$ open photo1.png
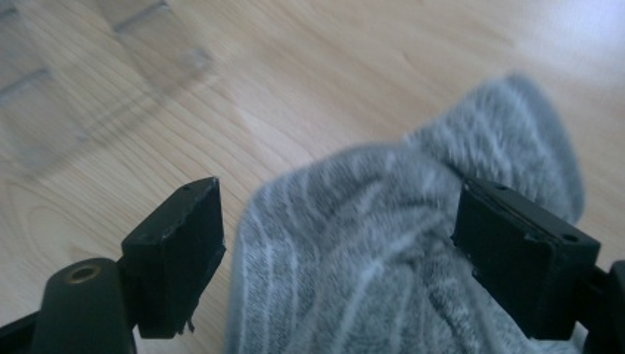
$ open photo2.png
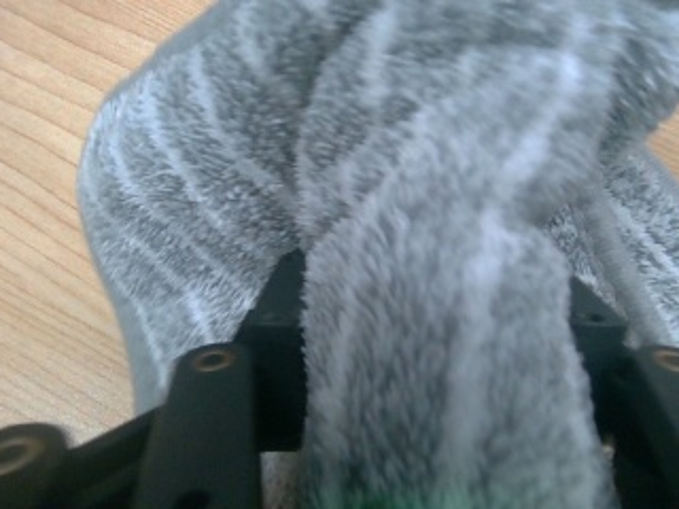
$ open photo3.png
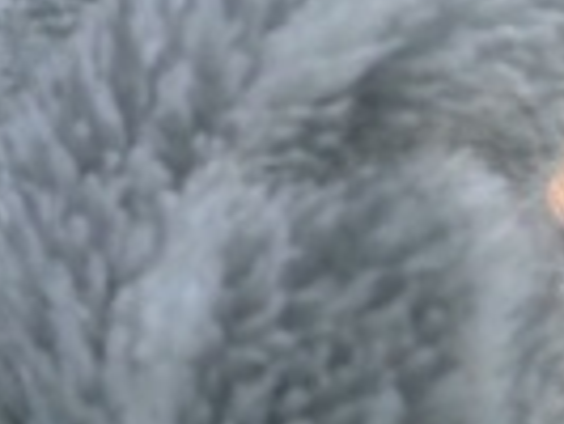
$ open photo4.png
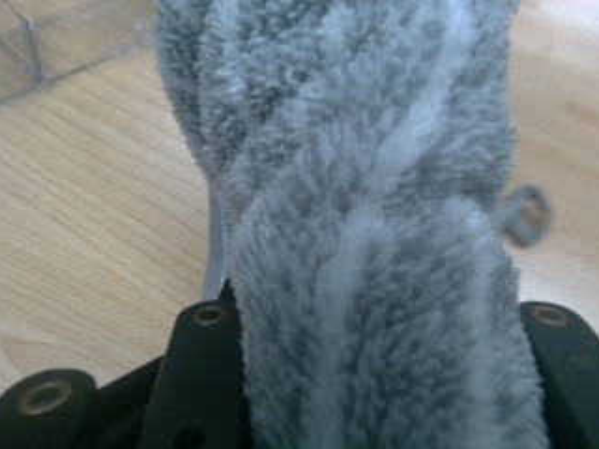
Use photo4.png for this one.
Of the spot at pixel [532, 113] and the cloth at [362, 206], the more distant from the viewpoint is the spot at pixel [532, 113].
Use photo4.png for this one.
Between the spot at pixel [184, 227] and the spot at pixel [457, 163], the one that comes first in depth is the spot at pixel [457, 163].
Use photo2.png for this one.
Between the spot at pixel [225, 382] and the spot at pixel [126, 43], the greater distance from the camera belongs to the spot at pixel [126, 43].
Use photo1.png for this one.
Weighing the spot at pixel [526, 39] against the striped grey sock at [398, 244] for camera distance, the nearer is the striped grey sock at [398, 244].
